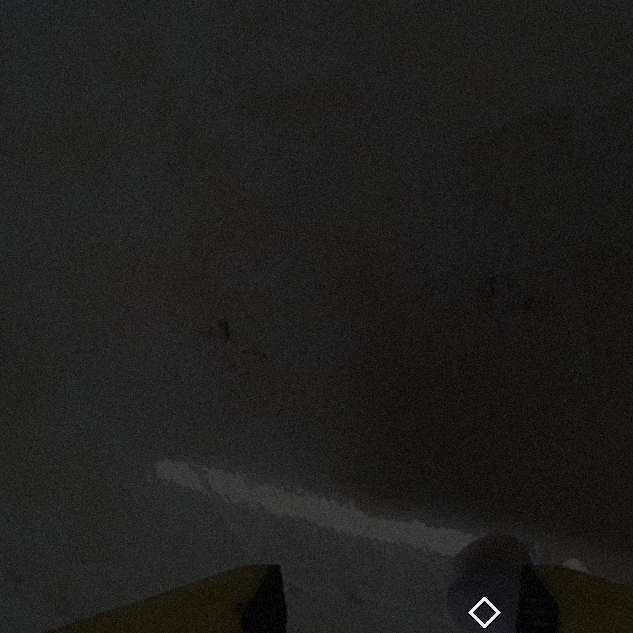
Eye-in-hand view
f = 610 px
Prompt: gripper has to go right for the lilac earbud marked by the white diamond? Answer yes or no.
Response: yes

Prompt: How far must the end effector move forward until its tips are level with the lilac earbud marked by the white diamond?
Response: around 0.011 metres

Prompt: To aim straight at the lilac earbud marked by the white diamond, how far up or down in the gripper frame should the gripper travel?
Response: down: 0.016 metres

